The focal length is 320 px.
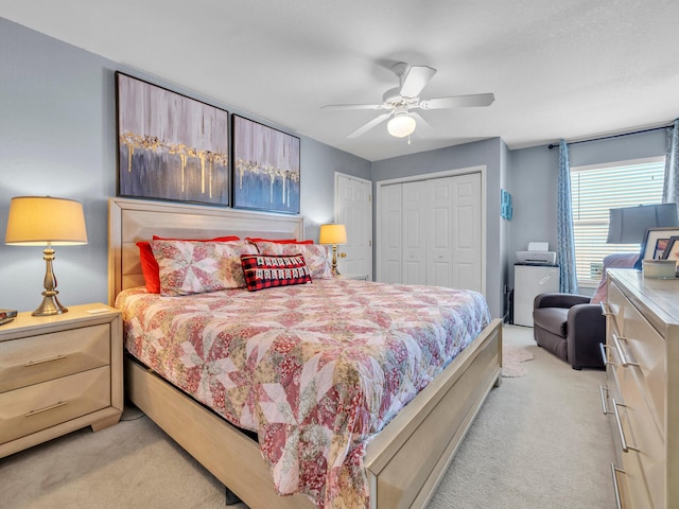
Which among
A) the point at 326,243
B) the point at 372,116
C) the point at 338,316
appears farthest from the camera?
the point at 326,243

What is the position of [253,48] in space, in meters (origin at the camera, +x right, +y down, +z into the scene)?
(-0.61, -1.46, 2.23)

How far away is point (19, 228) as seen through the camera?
1.73 m

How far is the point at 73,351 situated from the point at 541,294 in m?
4.44

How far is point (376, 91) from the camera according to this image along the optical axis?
2.84 meters

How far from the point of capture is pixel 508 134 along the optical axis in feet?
13.1

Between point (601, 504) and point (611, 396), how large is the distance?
562 millimetres

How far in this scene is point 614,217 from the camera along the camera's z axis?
2852 mm

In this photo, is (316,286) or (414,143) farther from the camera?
(414,143)

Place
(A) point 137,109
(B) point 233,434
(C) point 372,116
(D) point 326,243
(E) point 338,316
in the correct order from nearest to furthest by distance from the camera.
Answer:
(B) point 233,434, (E) point 338,316, (A) point 137,109, (C) point 372,116, (D) point 326,243

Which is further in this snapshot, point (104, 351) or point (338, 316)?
point (104, 351)

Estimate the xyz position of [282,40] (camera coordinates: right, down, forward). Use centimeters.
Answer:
(-39, -145, 214)

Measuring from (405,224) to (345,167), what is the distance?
4.26 feet

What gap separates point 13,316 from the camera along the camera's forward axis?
1.75 meters

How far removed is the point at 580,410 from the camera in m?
2.12

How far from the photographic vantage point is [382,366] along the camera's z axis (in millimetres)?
1092

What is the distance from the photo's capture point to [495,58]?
2332 millimetres

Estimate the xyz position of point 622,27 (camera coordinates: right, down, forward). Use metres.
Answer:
(1.78, -1.43, 1.98)

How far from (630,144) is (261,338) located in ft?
16.4

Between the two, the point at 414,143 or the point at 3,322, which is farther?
the point at 414,143

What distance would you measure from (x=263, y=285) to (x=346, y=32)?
1839 millimetres

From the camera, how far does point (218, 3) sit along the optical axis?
1823 mm

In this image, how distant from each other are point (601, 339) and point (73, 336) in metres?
3.88
